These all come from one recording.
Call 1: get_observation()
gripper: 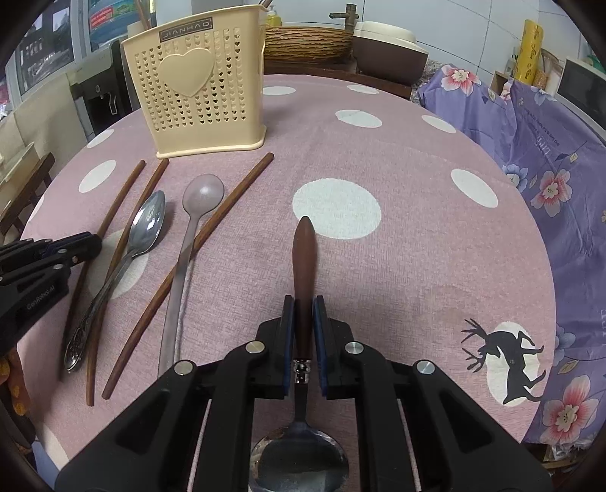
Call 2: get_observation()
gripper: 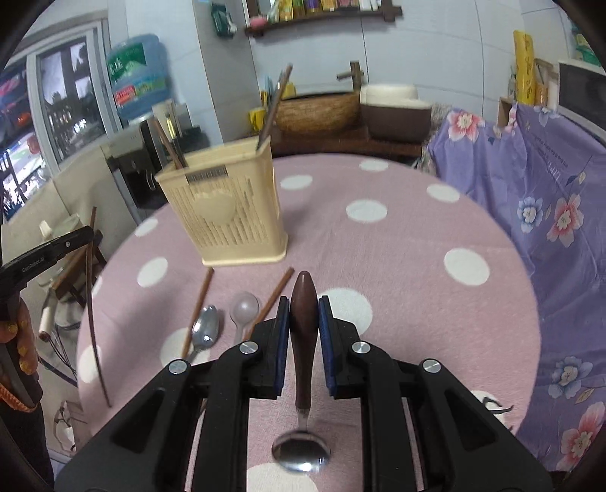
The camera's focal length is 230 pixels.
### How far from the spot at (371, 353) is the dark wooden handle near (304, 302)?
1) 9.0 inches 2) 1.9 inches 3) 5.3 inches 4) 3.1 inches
2

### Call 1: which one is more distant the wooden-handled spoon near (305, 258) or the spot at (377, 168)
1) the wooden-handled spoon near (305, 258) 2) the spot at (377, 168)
2

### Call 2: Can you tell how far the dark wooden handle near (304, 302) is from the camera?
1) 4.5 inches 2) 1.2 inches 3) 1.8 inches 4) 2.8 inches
1

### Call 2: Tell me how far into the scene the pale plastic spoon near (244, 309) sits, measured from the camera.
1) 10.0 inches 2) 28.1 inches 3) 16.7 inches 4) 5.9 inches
1

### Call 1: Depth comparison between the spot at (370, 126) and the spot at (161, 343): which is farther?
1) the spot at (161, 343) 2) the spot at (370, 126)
2

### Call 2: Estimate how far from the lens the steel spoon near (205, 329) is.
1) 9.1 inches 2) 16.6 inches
1

